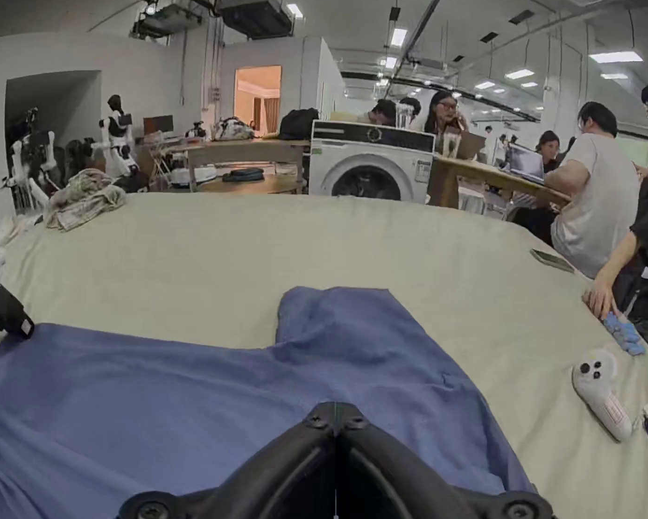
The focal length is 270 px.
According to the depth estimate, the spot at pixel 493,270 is 47.7 centimeters from the camera.
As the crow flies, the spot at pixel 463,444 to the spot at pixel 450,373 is 8.0 centimeters.
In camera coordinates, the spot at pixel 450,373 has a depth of 23.7 centimeters.
